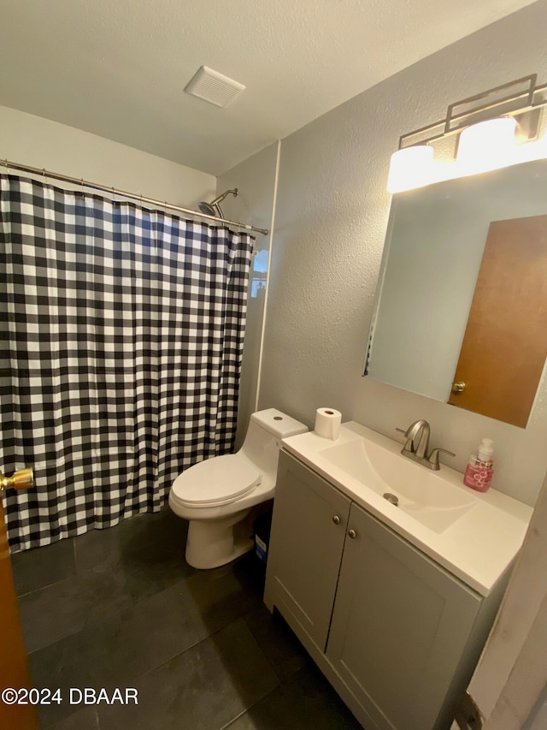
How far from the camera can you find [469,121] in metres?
0.99

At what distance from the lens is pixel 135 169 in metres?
2.05

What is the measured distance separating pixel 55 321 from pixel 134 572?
125 cm

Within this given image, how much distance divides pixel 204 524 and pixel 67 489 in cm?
76

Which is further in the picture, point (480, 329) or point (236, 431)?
point (236, 431)

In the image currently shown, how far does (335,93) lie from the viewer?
1.33m

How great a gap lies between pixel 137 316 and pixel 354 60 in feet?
4.67

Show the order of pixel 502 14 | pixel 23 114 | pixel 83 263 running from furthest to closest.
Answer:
pixel 23 114 → pixel 83 263 → pixel 502 14

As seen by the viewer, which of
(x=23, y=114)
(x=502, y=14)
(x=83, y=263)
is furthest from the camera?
(x=23, y=114)

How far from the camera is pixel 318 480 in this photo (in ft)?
3.43

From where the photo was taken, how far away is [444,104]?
1069 millimetres

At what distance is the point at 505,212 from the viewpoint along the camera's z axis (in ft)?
3.10

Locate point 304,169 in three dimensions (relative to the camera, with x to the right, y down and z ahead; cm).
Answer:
(16, -103, 161)

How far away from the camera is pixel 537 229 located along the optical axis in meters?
0.88

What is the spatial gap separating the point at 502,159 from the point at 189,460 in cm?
202

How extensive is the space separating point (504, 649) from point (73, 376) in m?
1.72

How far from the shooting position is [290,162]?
169cm

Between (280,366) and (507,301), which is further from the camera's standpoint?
(280,366)

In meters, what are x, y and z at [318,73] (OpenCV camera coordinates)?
(0.18, -1.17, 1.22)

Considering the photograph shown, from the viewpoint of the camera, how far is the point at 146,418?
1.76 m

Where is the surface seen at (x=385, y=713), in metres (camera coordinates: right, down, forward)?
(0.33, 1.01, 0.89)

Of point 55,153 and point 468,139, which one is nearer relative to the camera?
point 468,139

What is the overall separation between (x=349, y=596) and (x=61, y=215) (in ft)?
6.11
